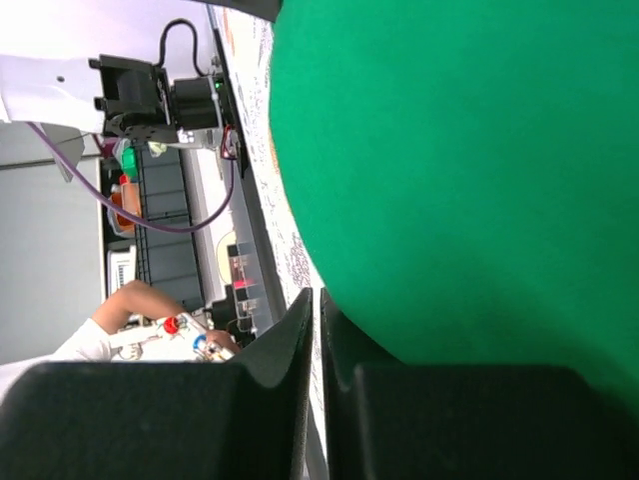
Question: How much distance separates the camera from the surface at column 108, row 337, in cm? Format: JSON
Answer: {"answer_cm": 102}

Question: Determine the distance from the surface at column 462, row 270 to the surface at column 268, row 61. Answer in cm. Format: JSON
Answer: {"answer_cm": 21}

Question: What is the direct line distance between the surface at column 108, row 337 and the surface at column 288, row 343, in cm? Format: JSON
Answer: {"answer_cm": 110}

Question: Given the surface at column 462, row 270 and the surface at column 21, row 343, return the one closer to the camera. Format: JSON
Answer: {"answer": "surface at column 462, row 270"}

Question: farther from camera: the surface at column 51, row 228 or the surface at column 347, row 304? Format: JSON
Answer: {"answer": "surface at column 51, row 228"}

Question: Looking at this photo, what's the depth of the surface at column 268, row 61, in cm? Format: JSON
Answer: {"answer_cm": 24}

